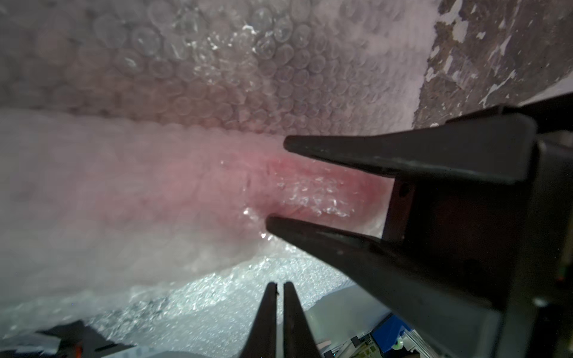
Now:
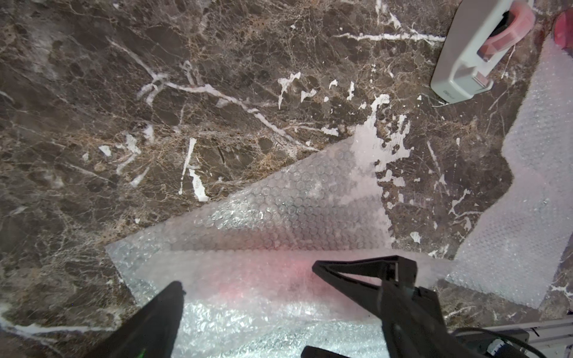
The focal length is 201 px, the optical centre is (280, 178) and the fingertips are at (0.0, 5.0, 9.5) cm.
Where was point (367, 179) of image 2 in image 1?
[422, 8]
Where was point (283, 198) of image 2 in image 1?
[269, 9]
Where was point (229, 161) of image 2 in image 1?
out of view
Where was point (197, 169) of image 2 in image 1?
out of view
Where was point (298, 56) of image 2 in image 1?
out of view
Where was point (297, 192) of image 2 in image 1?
[301, 2]
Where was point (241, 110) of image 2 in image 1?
out of view
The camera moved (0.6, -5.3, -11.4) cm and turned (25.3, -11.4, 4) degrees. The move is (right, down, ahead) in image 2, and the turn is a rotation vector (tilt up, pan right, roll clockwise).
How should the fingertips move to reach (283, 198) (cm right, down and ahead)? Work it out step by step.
In image 1: (269, 9)
Lens distortion: small
With the camera's turn undone = (269, 9) rotated by (-25.3, 11.4, -4) degrees = (301, 124)
Shift in y = 124 - 198 = -74 px
Pixels from centre = 124 - 178 = -54 px
Depth = (focal length * move down - pixels from centre * move ahead) / shift = (201 * (-5.3) - (-54) * (-11.4)) / (-74) = (-1065.3 - 615.6) / (-74) = -1680.9 / (-74) = 22.7 cm
Right of the camera = (x - centre x) * depth / focal length = (283 - 280) * 22.7 / 201 = 0.3 cm
Down from the camera = (y - centre y) * depth / focal length = (198 - 178) * 22.7 / 201 = 2.3 cm
From the fingertips = (right, down, depth) - fingertips = (0.3, 2.3, 22.7) - (0.0, 5.0, 9.5) = (0.3, -2.7, 13.2) cm
Between the fingers? no
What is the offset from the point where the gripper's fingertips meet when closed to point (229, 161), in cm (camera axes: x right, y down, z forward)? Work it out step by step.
In image 1: out of view, so can't triangulate
Depth by eye ≈ 21.4 cm
Right of the camera = (x - centre x) * depth / focal length = (229 - 280) * 21.4 / 201 = -5.4 cm
Down from the camera = (y - centre y) * depth / focal length = (161 - 178) * 21.4 / 201 = -1.8 cm
From the fingertips = (right, down, depth) - fingertips = (-5.4, -1.8, 21.4) - (0.0, 5.0, 9.5) = (-5.4, -6.8, 11.9) cm
Between the fingers? no
